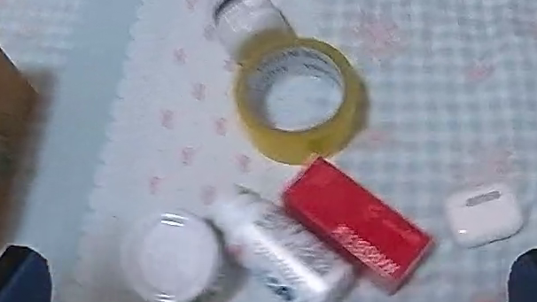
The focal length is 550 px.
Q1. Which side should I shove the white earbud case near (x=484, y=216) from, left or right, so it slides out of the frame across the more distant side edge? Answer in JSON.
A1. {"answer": "right"}

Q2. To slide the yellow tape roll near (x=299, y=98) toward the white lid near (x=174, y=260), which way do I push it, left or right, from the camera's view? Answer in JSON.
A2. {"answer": "left"}

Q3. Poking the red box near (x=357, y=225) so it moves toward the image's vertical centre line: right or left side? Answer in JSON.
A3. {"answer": "right"}

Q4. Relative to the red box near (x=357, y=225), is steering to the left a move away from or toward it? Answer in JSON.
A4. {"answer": "away from"}

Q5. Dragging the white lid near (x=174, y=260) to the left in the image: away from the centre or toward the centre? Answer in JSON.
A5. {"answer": "away from the centre"}

